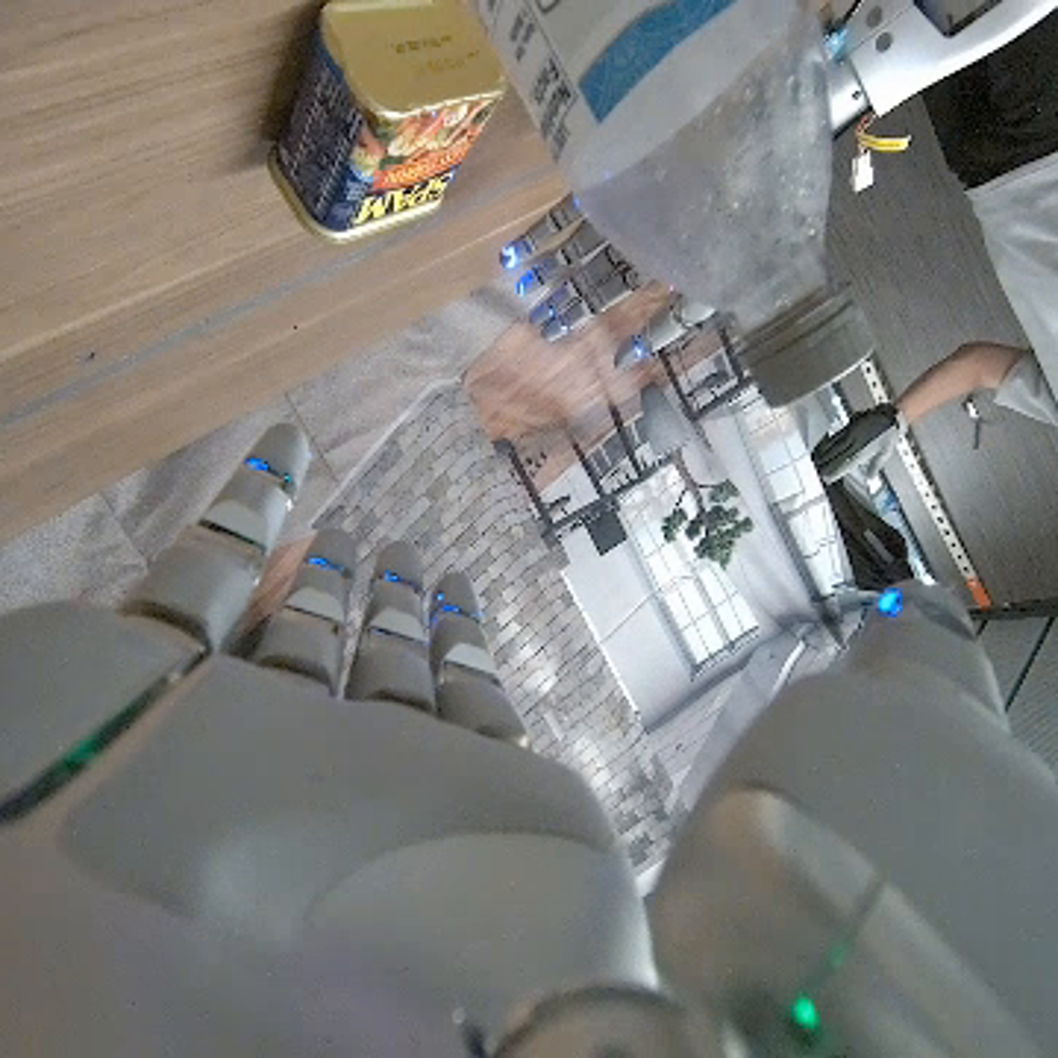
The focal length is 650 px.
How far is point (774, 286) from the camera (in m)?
0.161
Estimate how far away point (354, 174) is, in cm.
30.6
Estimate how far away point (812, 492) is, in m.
1.204
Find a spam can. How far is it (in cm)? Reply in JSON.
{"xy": [404, 83], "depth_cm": 28.5}
